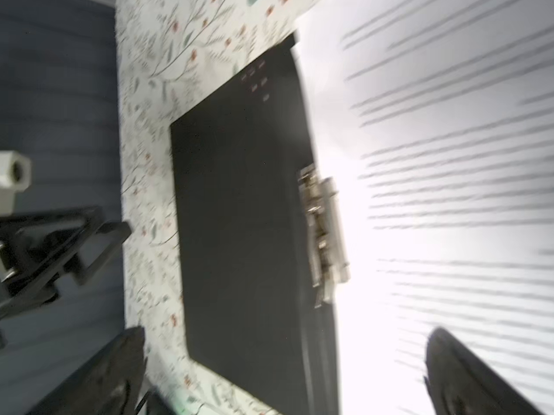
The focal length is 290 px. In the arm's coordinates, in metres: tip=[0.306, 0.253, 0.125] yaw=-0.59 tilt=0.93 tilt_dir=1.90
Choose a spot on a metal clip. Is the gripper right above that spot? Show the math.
Metal clip: at (325, 251)
Going straight down, the gripper lands at: (420, 276)
Error right in the picture ≈ -0.069 m
Error up in the picture ≈ 0.004 m
Picture right, in the arm's axes = (cos(yaw), sin(yaw)) = (cos(-0.59), sin(-0.59)) = (0.831, -0.556)
Picture up, in the arm's axes = (-sin(yaw), cos(yaw)) = (0.556, 0.831)
Move = error right × picture right + error up × picture up = -0.069 × (0.831, -0.556) + 0.004 × (0.556, 0.831) = (-0.055, 0.042) m
Goal = tip + move = (0.306, 0.253) + (-0.055, 0.042) = (0.251, 0.295) m
Length of the move = √((-0.055)² + 0.042²) = 0.069 m
Lined up (within 0.02 m)? 0.069 ≥ 0.02, so no
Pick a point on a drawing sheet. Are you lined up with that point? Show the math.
Drawing sheet: at (508, 62)
Going straight down, the gripper lands at: (420, 276)
Error right in the picture ≈ 0.044 m
Error up in the picture ≈ 0.104 m
Picture right, in the arm's axes = (cos(yaw), sin(yaw)) = (cos(-0.59), sin(-0.59)) = (0.831, -0.556)
Picture up, in the arm's axes = (-sin(yaw), cos(yaw)) = (0.556, 0.831)
Move = error right × picture right + error up × picture up = 0.044 × (0.831, -0.556) + 0.104 × (0.556, 0.831) = (0.094, 0.062) m
Goal = tip + move = (0.306, 0.253) + (0.094, 0.062) = (0.400, 0.315) m
Length of the move = √(0.094² + 0.062²) = 0.113 m
Lined up (within 0.02 m)? 0.113 ≥ 0.02, so no
